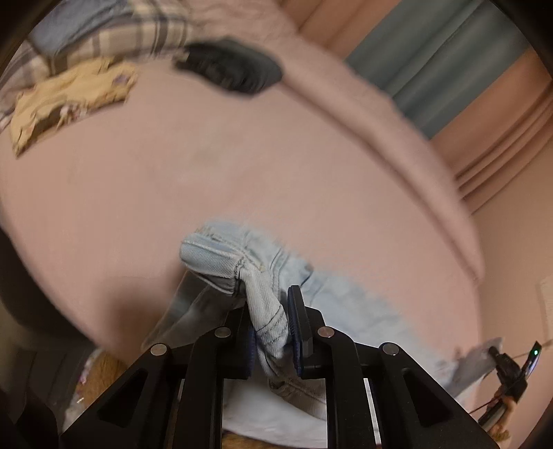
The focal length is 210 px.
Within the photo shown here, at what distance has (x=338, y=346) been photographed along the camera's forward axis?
68 mm

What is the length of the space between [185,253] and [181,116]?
0.913 ft

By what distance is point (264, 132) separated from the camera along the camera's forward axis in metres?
0.359

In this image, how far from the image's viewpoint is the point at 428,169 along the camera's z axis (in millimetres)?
822

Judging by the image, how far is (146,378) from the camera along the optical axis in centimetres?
4.8

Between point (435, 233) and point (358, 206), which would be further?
point (435, 233)

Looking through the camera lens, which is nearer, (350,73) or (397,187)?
(397,187)

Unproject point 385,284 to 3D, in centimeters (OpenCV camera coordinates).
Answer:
(18.9, 8.2, 32.5)

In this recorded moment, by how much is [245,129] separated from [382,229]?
1.080 feet

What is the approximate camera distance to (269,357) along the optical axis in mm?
91

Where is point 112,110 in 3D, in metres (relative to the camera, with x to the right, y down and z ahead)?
(-0.252, -0.196, 0.212)

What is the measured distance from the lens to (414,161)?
66.5 centimetres

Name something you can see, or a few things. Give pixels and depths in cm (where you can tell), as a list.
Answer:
- pink bed (242, 165): 28.5 cm
- grey-green curtain (438, 66)

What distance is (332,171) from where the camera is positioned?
1.348 ft

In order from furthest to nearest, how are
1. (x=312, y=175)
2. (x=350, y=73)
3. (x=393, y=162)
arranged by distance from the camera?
(x=350, y=73)
(x=393, y=162)
(x=312, y=175)

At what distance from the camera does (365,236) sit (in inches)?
14.00

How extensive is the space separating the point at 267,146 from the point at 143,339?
325 millimetres

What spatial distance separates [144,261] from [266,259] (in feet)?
0.389
